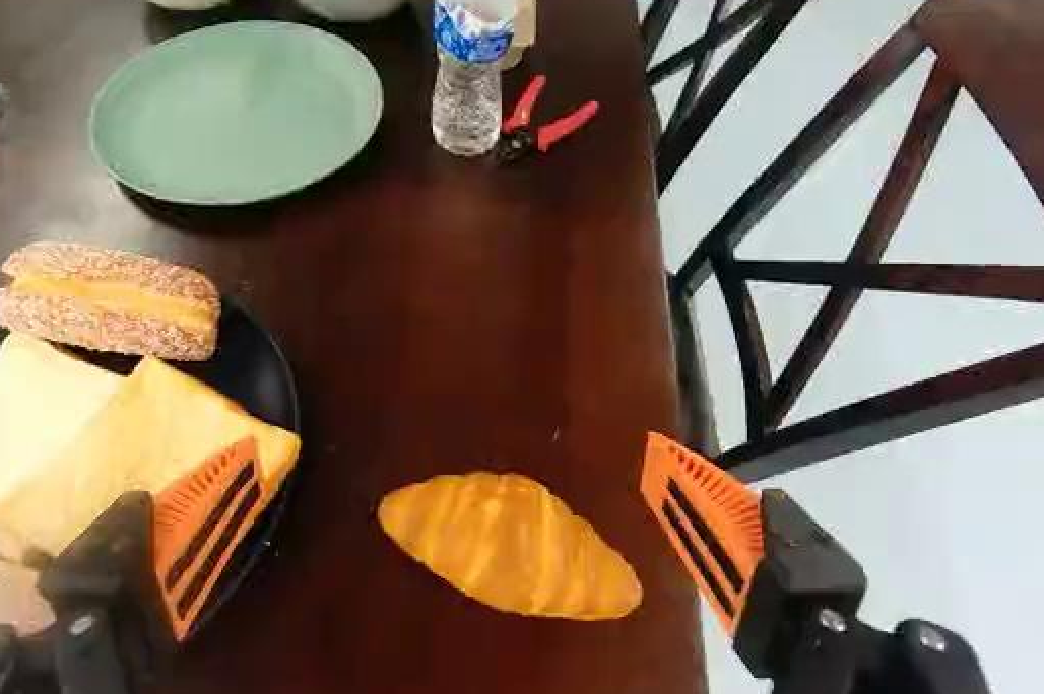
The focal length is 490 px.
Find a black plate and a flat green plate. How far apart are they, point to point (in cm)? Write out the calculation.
Black plate: pixel (273, 386), depth ≈ 30.8 cm
Flat green plate: pixel (236, 112), depth ≈ 44.6 cm
Offset across the image ≈ 25.5 cm
Depth offset = 44.6 - 30.8 = 13.8 cm
Distance = sqrt(offset across the image^2 + depth offset^2) = sqrt(25.5^2 + 13.8^2) = 29.0 cm
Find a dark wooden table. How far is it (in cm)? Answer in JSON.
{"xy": [451, 331], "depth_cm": 34.7}
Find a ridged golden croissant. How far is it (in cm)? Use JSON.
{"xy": [508, 544], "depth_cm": 23.8}
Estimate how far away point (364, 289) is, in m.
0.36
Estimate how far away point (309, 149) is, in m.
0.42
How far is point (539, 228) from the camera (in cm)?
39.5
